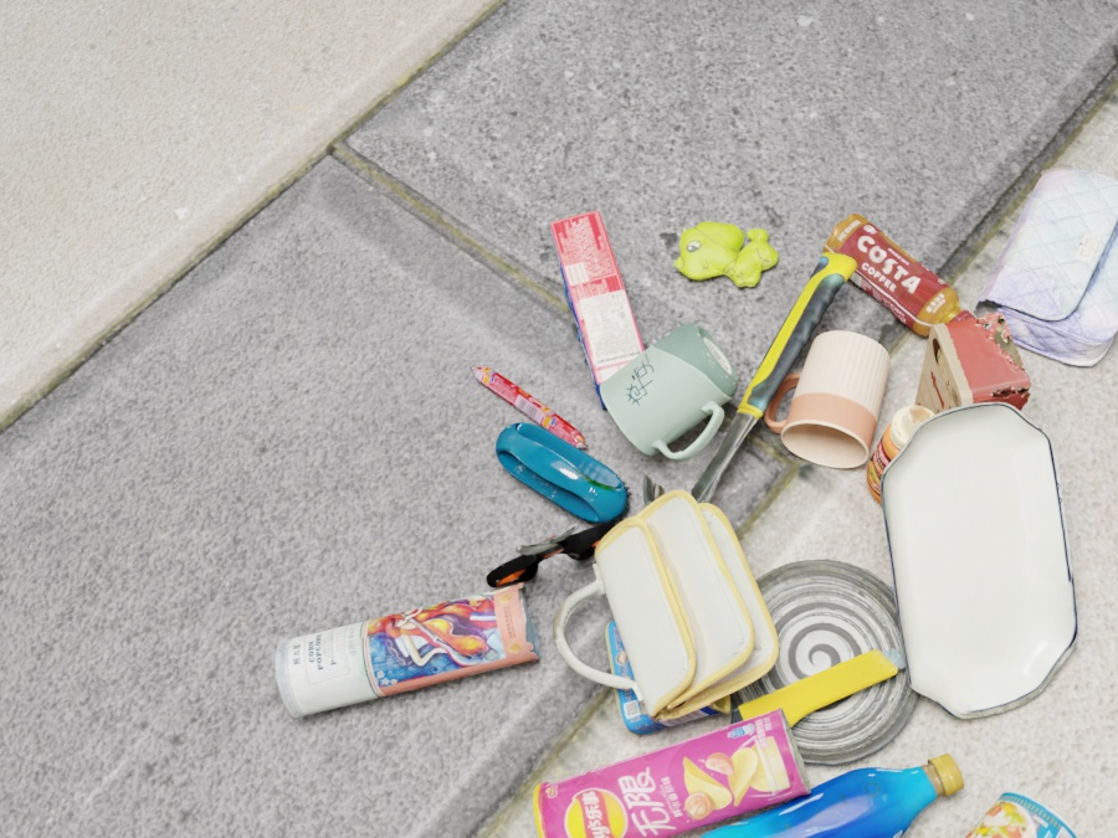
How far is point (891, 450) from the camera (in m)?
0.97
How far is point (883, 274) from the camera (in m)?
1.11
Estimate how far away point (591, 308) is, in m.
1.12
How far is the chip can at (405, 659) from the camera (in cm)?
99.2
